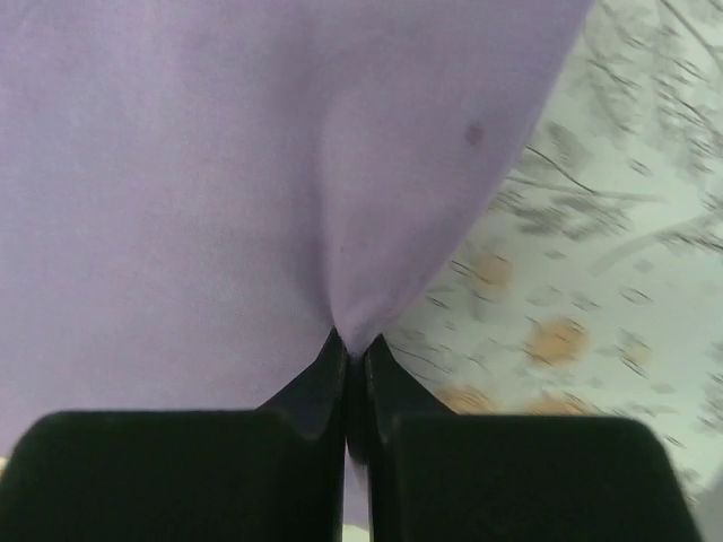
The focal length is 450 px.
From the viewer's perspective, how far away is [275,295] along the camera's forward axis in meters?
0.160

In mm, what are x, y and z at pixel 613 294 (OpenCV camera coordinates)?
(88, 6, 153)

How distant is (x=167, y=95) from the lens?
0.443 ft

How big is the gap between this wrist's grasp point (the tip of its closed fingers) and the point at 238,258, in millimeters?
49

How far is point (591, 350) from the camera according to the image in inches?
6.42

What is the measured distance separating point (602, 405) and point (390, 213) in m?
0.114

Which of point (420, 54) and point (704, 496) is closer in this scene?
point (420, 54)

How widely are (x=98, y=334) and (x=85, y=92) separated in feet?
0.291

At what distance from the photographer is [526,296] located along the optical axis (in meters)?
0.157

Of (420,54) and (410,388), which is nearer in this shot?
(410,388)

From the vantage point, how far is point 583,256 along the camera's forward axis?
0.149 m

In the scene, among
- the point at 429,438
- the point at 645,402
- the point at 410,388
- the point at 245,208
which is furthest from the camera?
the point at 645,402

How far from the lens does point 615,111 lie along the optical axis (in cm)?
13.1

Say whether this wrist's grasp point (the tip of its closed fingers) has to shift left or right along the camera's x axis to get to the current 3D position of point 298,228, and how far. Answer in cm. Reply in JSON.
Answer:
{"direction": "left", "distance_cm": 2.0}

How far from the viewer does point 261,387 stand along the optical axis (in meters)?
0.177

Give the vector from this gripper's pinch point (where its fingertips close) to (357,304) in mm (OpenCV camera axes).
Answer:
(0, -9, 7)

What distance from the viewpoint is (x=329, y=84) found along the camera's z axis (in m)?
0.132

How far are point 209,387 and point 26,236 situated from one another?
8.6 centimetres

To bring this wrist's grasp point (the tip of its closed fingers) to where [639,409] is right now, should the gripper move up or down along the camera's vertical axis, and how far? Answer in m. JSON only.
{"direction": "down", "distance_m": 0.033}

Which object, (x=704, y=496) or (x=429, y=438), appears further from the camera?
(x=704, y=496)

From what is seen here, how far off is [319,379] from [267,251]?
71 mm

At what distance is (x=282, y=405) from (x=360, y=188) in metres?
0.082

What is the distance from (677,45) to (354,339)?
0.122 meters

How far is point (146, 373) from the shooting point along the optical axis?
6.96 inches

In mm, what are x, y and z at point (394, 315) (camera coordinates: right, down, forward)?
(12, 14, 163)

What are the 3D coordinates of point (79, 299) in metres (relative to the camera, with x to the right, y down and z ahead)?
(-0.106, 0.009, 0.165)

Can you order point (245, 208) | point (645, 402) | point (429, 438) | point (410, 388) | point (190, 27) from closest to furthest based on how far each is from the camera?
point (429, 438) < point (410, 388) < point (190, 27) < point (245, 208) < point (645, 402)
